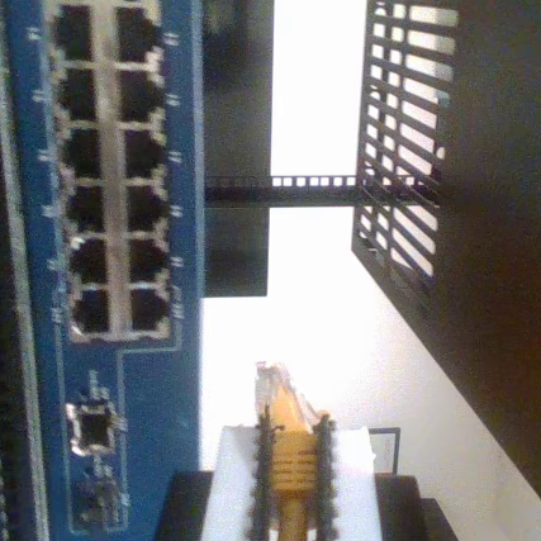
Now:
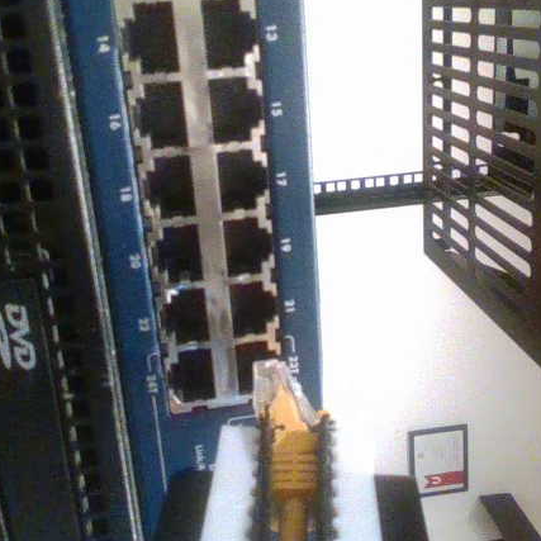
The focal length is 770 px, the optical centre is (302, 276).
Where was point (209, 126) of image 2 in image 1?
[116, 107]
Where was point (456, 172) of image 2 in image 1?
[386, 180]
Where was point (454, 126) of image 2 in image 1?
[386, 136]
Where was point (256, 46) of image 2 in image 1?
[158, 48]
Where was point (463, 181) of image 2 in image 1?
[388, 188]
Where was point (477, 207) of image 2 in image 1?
[396, 212]
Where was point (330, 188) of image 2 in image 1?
[276, 182]
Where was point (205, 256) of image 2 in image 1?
[108, 213]
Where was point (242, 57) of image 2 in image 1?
[146, 55]
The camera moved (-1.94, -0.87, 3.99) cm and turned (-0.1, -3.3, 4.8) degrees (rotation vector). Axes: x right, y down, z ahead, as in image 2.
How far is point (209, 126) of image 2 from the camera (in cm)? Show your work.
In image 1: (116, 107)
Lens distortion: small
Without the rotation = (116, 107) rotated by (0.1, 3.3, -4.8) degrees = (149, 122)
Parallax in x = 149 − 209 = -60 px
Pixels from centre = 149 − 302 = -153 px
Depth = (focal length × move right − pixels from centre × move ahead) ÷ parallax = (770 × (-1.94) − (-153) × 3.99) ÷ (-60) = (-1493.8 − (-610.47)) ÷ (-60) = -883.33 ÷ (-60) = 14.7 cm
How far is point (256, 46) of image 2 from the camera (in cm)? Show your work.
In image 1: (158, 48)
Lens distortion: small
Without the rotation = (158, 48) rotated by (0.1, 3.3, -4.8) degrees = (185, 60)
Parallax in x = 185 − 256 = -71 px
Pixels from centre = 185 − 302 = -117 px
Depth = (focal length × move right − pixels from centre × move ahead) ÷ parallax = (770 × (-1.94) − (-117) × 3.99) ÷ (-71) = (-1493.8 − (-466.83)) ÷ (-71) = -1026.97 ÷ (-71) = 14.5 cm
